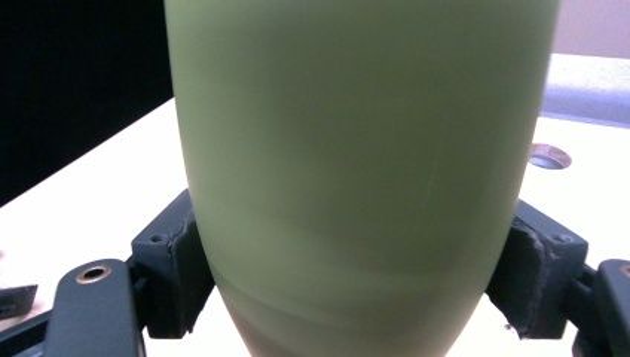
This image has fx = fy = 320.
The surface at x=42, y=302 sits 28.0 centimeters from the camera.
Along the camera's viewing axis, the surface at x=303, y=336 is 6.5 centimeters out.
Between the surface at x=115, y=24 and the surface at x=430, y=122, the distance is 130.5 centimeters.
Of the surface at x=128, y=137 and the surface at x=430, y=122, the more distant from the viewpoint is the surface at x=128, y=137.
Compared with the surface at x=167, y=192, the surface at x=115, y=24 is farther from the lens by 67.5 centimeters.
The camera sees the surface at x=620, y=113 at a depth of 144.8 centimeters.
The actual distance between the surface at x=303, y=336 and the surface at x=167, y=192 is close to 35.3 centimeters.
